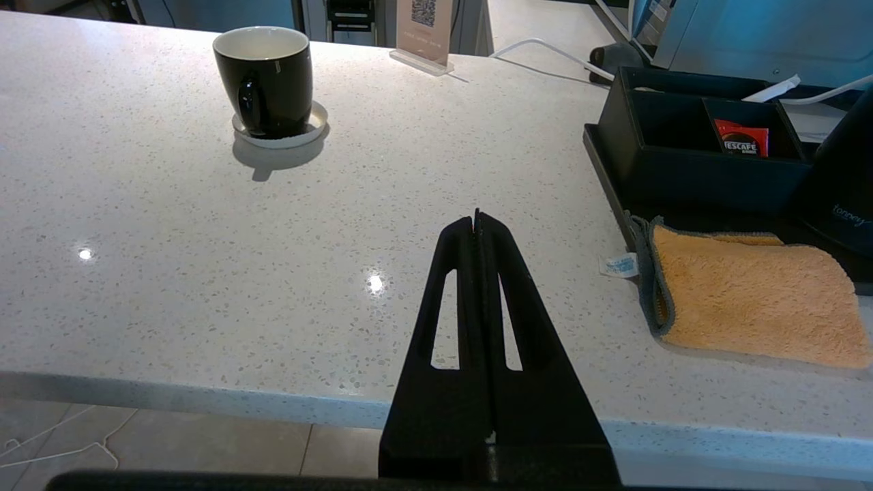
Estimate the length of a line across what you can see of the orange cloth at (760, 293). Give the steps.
Actual span ≈ 15.8 cm
Edges: (639, 278), (858, 306)
Span in the image = sqrt((858 - 639)^2 + (306 - 278)^2) = 221 px
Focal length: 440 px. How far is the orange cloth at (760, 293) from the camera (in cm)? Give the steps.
Distance = focal length * actual span / span in the image = 440 * 15.8 / 221 = 31.5 cm
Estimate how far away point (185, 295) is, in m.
0.30
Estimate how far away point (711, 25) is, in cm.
56.0
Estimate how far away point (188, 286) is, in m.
0.31
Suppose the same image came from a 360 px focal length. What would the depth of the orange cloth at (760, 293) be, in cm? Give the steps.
Distance = focal length * actual span / span in the image = 360 * 15.8 / 221 = 25.7 cm
